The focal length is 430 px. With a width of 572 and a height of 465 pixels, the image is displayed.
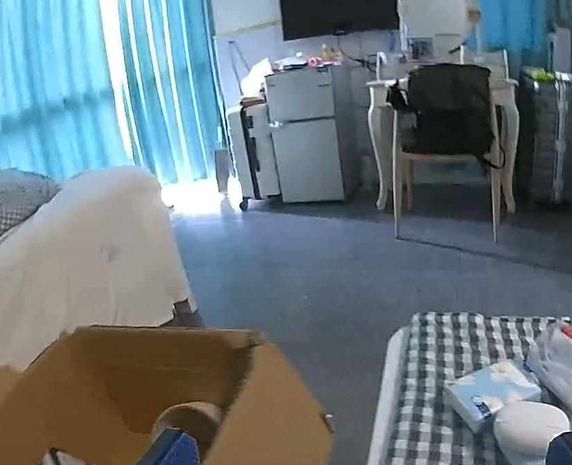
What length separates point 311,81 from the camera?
2.280 metres

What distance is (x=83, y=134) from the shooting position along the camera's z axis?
9.753ft

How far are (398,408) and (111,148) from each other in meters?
3.394

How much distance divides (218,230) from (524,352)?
223.1 cm

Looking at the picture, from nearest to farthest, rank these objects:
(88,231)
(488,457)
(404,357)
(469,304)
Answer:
(488,457)
(404,357)
(88,231)
(469,304)

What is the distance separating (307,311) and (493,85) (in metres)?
1.178

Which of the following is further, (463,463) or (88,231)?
(88,231)

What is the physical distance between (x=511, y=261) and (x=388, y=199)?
0.934 meters

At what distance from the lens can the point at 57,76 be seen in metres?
2.660

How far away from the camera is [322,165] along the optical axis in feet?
8.004

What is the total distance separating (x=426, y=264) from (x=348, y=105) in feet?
4.039

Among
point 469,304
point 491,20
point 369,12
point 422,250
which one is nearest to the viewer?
point 469,304

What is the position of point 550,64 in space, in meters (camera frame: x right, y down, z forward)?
(1.415, -1.038, 1.949)

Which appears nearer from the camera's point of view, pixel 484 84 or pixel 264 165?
pixel 484 84

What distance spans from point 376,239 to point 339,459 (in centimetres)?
122.3

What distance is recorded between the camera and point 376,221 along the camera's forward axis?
7.063 feet

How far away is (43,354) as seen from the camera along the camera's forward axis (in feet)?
1.194

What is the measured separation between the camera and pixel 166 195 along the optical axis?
3.381m

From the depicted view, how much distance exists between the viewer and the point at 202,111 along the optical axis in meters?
3.108

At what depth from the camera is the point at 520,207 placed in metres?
2.045

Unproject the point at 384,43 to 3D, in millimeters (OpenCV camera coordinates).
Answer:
(532, -1169, 2362)

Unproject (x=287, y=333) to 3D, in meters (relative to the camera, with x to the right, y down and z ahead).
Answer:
(0.000, 0.339, 1.416)

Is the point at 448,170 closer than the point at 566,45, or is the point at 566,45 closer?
the point at 566,45
